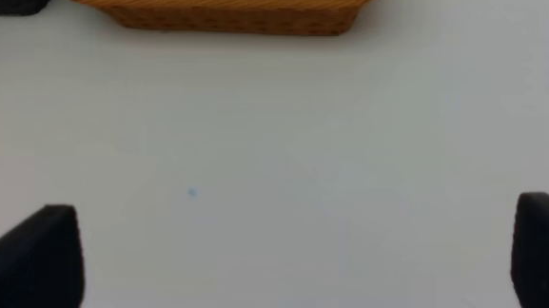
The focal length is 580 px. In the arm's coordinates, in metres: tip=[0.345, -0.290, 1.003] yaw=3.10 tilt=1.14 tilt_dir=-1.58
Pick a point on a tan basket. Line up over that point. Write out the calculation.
Tan basket: at (229, 13)
Spot straight below the gripper: below the image
Gap right in the image: about -0.051 m
Gap up in the image: about 0.351 m
Image right, in the arm's axes = (cos(yaw), sin(yaw)) = (cos(3.10), sin(3.10)) = (-0.999, 0.042)
Image up, in the arm's axes = (-sin(yaw), cos(yaw)) = (-0.042, -0.999)
Move = gap right * image right + gap up * image up = -0.051 * (-0.999, 0.042) + 0.351 * (-0.042, -0.999) = (0.036, -0.353) m
New position = tip + move = (0.345, -0.290) + (0.036, -0.353) = (0.381, -0.643) m
Distance to move = sqrt(0.036^2 + (-0.353)^2) = 0.355 m
Already lined up (within 0.02 m)? 0.355 >= 0.02, so no
